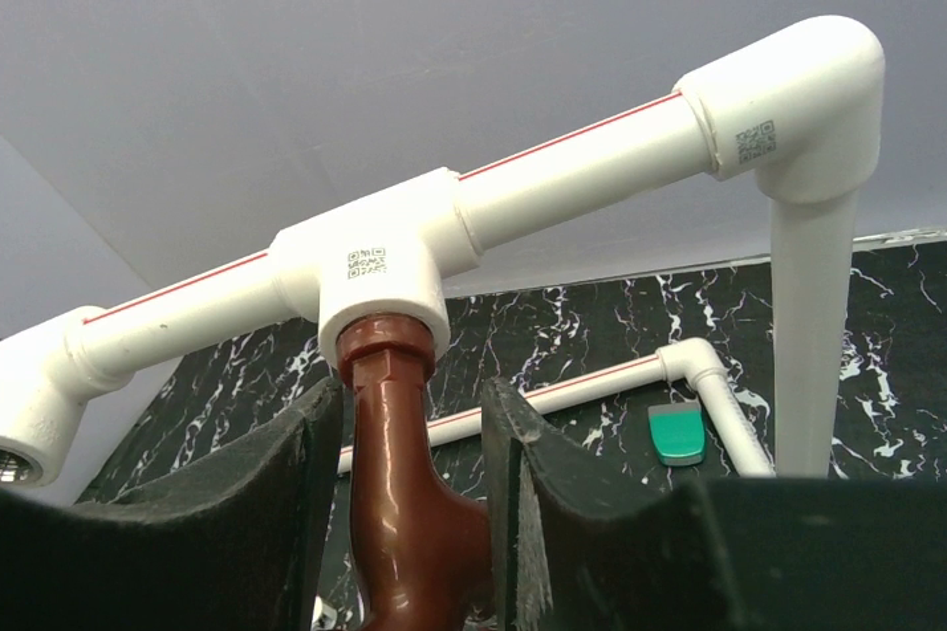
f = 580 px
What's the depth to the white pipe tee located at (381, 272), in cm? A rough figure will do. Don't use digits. sixteen centimetres
